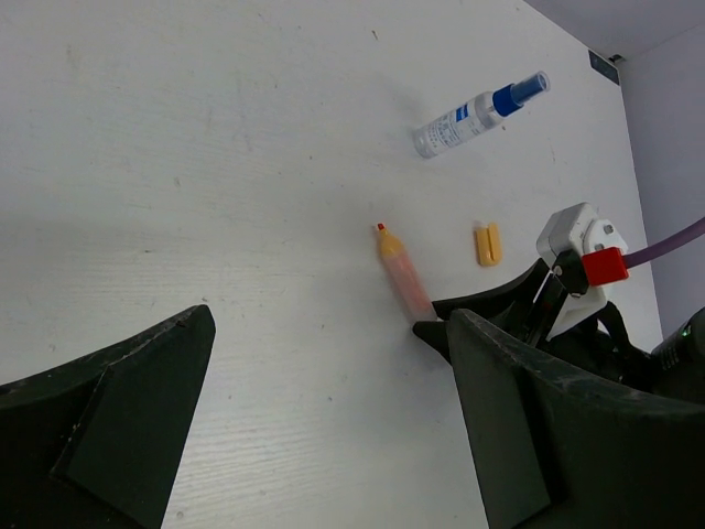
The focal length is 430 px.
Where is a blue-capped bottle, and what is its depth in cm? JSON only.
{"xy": [486, 110], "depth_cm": 36.6}
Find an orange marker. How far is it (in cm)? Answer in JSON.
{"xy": [394, 258], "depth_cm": 38.3}
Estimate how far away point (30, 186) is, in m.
0.241
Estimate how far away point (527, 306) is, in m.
0.291
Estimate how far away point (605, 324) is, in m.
0.297
